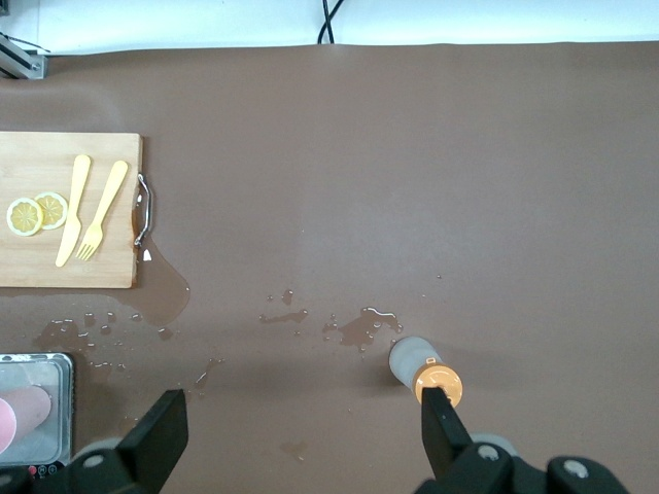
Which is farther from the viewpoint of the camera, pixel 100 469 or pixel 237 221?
pixel 237 221

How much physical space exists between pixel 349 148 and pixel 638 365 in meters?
0.554

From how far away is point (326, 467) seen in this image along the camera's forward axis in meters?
0.594

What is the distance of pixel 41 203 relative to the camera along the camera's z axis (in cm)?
60.3

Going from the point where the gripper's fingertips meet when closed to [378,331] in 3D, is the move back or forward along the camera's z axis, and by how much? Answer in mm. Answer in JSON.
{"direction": "forward", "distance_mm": 444}

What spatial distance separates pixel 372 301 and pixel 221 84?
0.419 m

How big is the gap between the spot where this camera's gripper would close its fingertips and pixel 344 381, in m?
0.462

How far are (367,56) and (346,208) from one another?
251 millimetres

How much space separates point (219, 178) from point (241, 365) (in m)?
0.293

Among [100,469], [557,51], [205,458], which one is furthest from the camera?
[557,51]

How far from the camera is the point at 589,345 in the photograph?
60.3 cm

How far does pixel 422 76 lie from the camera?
63.6 cm

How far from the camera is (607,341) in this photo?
60.3cm

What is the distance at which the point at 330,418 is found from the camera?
1.967 ft

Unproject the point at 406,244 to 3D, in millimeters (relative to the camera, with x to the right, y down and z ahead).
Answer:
(115, -7, 617)

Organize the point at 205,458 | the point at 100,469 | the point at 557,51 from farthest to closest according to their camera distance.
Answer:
1. the point at 557,51
2. the point at 205,458
3. the point at 100,469

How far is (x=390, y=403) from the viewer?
600 mm

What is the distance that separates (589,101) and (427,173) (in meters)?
0.286

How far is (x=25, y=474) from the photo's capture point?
98mm

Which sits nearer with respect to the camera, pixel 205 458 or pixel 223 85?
pixel 205 458

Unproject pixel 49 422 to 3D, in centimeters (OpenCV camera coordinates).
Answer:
(-40.4, 24.9, 56.6)

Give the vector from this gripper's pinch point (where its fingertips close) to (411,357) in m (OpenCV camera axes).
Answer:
(0.114, 0.082, 0.352)

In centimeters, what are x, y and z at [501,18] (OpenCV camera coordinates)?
(27.6, -37.5, 64.1)

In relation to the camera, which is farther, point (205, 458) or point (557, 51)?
point (557, 51)

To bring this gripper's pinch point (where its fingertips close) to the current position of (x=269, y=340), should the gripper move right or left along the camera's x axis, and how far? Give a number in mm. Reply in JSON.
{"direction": "left", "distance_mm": 85}

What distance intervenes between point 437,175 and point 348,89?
0.198m

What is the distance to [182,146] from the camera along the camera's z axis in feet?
2.072
